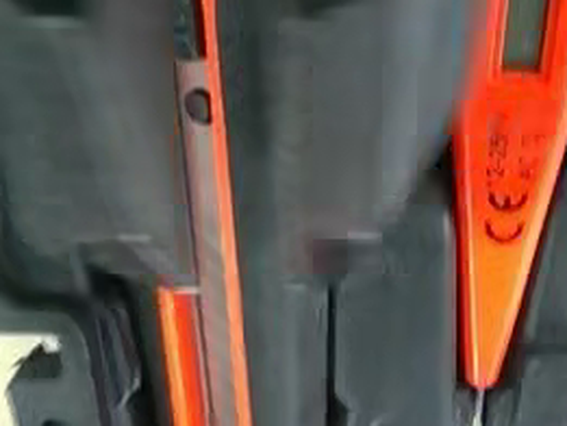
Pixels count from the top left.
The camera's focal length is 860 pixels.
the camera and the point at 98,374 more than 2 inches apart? Yes
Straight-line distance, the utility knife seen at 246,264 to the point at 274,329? Roughly 0.4 inches in a straight line.
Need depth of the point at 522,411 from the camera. Roughly 5.5 inches.
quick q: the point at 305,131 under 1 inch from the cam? No
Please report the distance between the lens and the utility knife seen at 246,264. It's about 4.2 inches away.
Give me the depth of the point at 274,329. I'd say 4.4 inches.
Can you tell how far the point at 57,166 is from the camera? Depth: 3.0 inches.
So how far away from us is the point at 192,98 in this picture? Approximately 3.7 inches.
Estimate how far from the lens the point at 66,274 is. Close to 5.2 inches.
